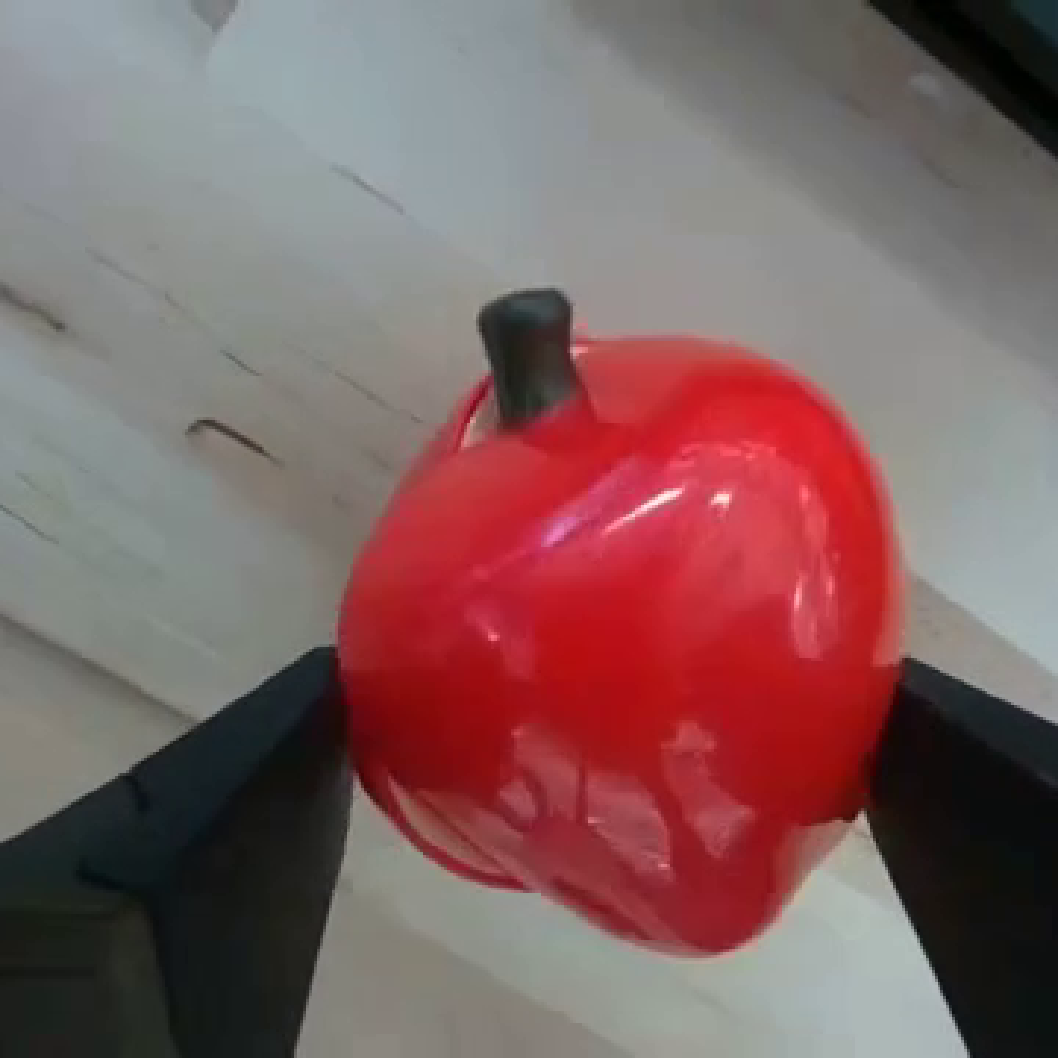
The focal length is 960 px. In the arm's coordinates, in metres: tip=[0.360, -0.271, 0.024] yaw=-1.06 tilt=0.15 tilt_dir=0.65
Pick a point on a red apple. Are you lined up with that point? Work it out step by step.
Red apple: pixel (612, 677)
Spot straight below the gripper: (630, 686)
Gap right in the image ≈ -0.003 m
Gap up in the image ≈ 0.011 m
Image right, in the arm's axes = (cos(yaw), sin(yaw)) = (cos(-1.06), sin(-1.06)) = (0.489, -0.872)
Image up, in the arm's axes = (-sin(yaw), cos(yaw)) = (0.872, 0.489)
Move = gap right × image right + gap up × image up = -0.003 × (0.489, -0.872) + 0.011 × (0.872, 0.489) = (0.008, 0.008) m
New position = tip + move = (0.360, -0.271) + (0.008, 0.008) = (0.368, -0.263) m
Distance to move = √(0.008² + 0.008²) = 0.011 m
Lined up (within 0.02 m)? 0.011 < 0.02, so yes
